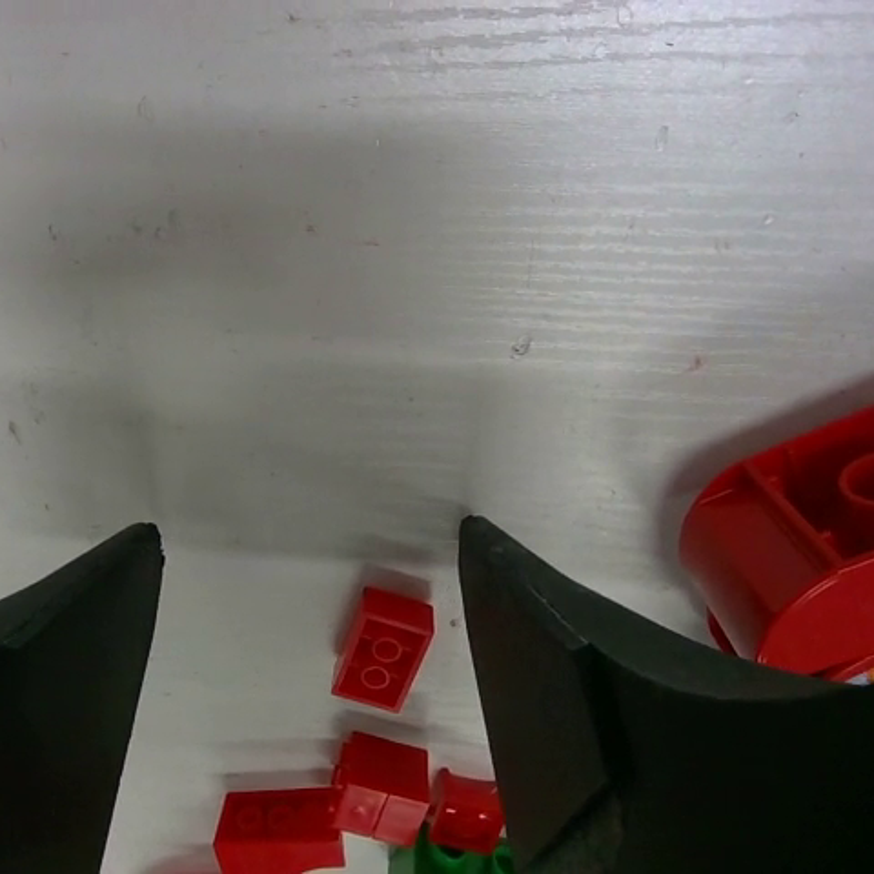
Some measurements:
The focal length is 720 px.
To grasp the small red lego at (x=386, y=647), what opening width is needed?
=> Close to 1.6 cm.
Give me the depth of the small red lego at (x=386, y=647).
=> 15.6 cm.
